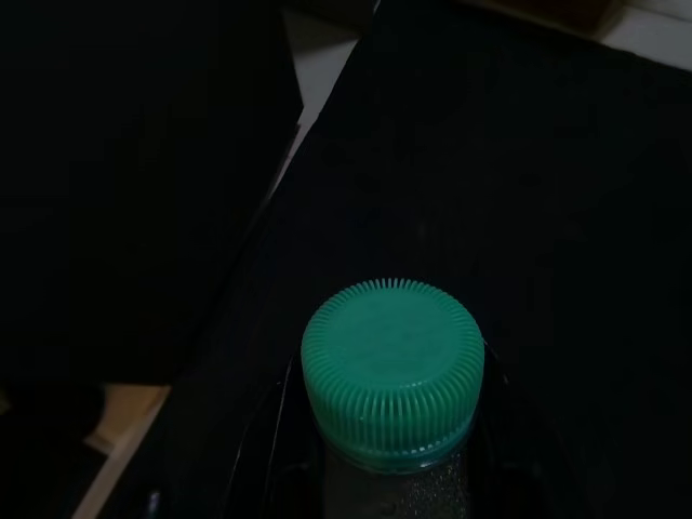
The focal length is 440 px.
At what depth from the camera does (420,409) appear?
6.6 cm

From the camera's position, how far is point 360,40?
85.8cm

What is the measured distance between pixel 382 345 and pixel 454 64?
0.883m

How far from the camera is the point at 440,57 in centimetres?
84.7

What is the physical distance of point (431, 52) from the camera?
0.849 meters

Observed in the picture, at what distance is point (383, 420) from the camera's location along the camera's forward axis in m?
0.065

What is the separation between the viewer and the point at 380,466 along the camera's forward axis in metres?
0.069

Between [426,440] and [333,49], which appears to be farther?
[333,49]

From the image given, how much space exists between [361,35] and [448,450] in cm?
91.4

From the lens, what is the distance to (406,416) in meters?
0.065

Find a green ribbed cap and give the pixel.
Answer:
(391, 374)

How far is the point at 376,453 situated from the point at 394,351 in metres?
0.016

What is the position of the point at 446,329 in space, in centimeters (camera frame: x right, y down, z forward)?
(1.7, 1.3, 7.5)

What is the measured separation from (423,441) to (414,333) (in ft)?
0.055

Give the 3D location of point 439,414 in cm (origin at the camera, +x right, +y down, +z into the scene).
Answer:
(1.4, 2.5, 6.8)

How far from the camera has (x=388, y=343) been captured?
0.238 ft

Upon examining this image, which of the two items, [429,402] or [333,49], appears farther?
[333,49]
